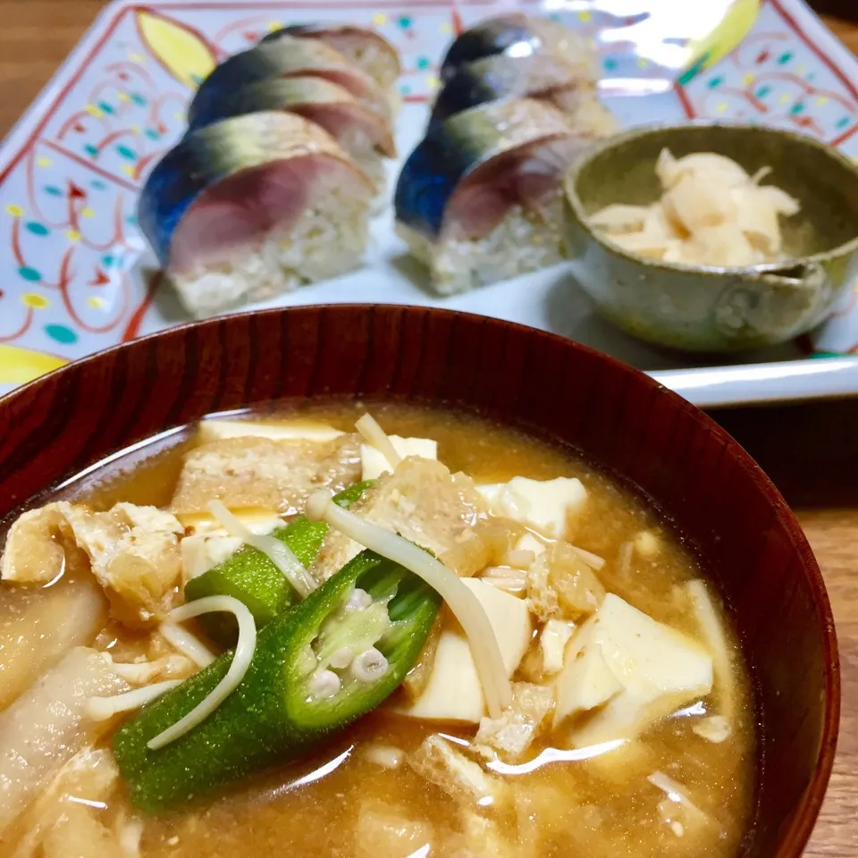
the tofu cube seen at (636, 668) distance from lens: 0.179 m
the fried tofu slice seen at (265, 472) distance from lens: 0.200 m
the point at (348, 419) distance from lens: 0.211 m
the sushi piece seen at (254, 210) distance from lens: 0.282 m
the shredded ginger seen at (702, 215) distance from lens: 0.253 m
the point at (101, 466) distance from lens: 0.204 m
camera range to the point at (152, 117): 0.322 m
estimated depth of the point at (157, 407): 0.205 m
